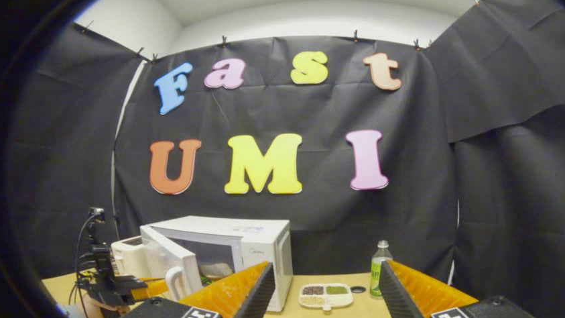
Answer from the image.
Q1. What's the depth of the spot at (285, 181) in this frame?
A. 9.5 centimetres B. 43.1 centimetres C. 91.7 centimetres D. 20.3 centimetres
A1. C

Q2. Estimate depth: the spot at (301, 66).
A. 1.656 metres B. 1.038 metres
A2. B

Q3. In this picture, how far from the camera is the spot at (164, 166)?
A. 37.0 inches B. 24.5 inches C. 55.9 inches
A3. A

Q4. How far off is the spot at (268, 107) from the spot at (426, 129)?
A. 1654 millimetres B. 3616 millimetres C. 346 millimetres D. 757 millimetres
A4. D

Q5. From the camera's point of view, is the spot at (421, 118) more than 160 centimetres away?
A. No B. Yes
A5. A

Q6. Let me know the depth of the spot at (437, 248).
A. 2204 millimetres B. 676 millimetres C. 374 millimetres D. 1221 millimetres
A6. B

